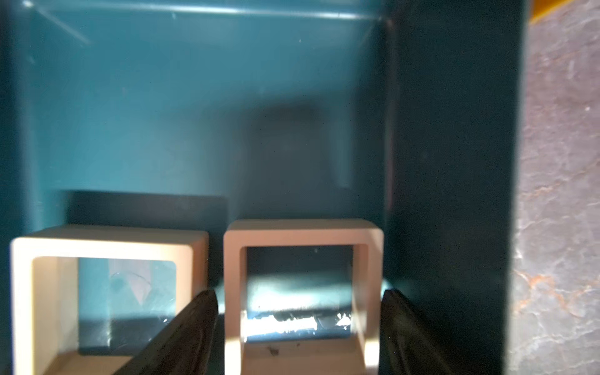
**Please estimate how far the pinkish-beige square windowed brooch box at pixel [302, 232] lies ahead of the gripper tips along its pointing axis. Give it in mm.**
about 10 millimeters

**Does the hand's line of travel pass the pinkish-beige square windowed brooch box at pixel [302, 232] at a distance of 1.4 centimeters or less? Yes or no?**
no

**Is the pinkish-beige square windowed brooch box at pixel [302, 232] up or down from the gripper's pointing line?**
up

